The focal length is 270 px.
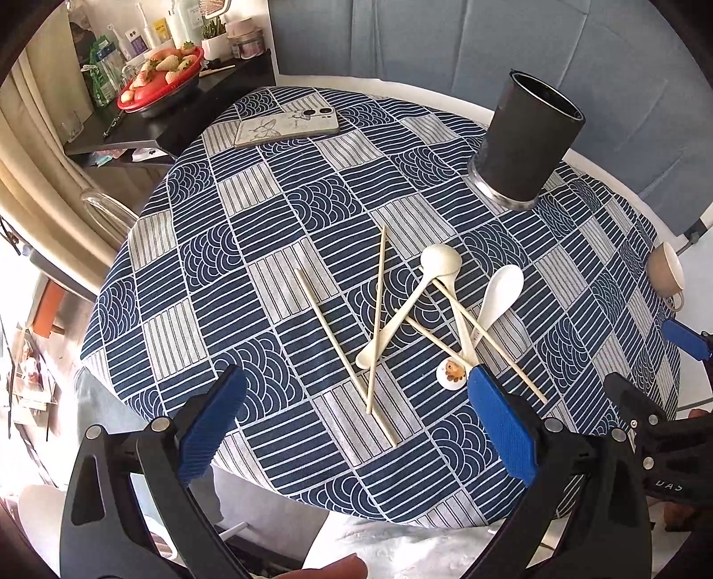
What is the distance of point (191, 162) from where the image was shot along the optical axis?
33.1cm

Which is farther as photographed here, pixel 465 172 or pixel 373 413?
pixel 465 172

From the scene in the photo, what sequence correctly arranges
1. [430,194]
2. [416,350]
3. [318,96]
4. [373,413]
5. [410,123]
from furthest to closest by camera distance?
1. [318,96]
2. [410,123]
3. [430,194]
4. [416,350]
5. [373,413]

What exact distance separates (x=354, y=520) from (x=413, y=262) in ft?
0.857

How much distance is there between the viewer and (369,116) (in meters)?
0.385

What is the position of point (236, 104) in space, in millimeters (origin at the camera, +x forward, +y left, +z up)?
(383, 218, 339)

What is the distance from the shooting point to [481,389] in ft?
0.316

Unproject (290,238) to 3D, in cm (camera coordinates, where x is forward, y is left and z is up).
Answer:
(28.6, 7.0, 5.5)

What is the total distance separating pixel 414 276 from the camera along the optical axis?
0.893 feet

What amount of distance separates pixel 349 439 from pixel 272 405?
74 mm

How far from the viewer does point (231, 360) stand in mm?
234

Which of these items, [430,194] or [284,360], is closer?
[284,360]

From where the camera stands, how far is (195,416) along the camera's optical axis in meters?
0.070

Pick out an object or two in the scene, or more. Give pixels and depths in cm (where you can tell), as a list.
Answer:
- red fruit bowl (161, 80)
- blue patterned tablecloth (276, 232): 28.9 cm
- black side shelf (147, 129): 29.9 cm
- phone (285, 127): 35.4 cm
- tall black holder (528, 138): 22.4 cm

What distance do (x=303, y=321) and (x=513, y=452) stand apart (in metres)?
0.211

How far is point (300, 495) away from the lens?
0.617 feet

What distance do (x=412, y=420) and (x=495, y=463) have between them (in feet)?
0.328

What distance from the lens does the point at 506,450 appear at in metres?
0.071
